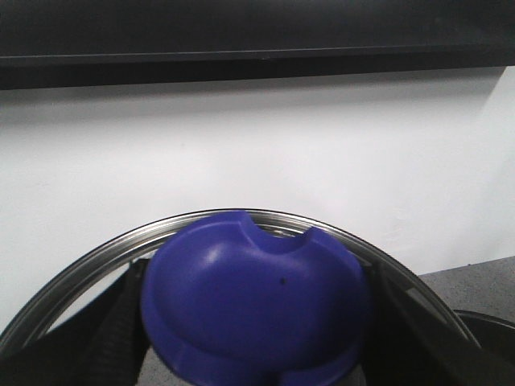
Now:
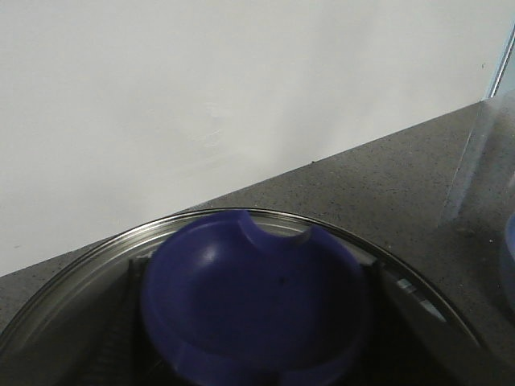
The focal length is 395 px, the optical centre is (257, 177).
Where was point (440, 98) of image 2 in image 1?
out of view
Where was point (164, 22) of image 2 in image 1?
[382, 153]
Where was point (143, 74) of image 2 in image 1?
[359, 186]
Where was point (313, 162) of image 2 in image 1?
[469, 264]
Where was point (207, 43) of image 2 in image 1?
[406, 167]
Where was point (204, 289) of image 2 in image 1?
moved
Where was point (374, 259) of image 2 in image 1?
on the gripper
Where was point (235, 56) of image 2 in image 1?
[424, 177]
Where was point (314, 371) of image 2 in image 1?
on the gripper
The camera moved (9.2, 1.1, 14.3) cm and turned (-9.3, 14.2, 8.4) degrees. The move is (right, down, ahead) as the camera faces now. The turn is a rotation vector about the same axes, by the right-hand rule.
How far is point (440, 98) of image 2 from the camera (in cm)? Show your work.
Same point in image 1: out of view, so can't triangulate
Depth ≈ 60.1 cm
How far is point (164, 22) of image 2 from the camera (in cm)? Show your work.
Same point in image 1: (382, 153)
Lens distortion: small
With the camera's turn undone = (382, 153) rotated by (9.3, -14.2, -8.4) degrees = (273, 79)
Parallax in x = 273 - 164 = 109 px
Pixels from centre = 273 - 257 = 16 px
Depth = (focal length × move right - pixels from centre × move ahead) / parallax = (395 × 9.2 - 16 × 14.3) / 109 = (3634 - 228.8) / 109 = 3405.2 / 109 = 31.2 cm
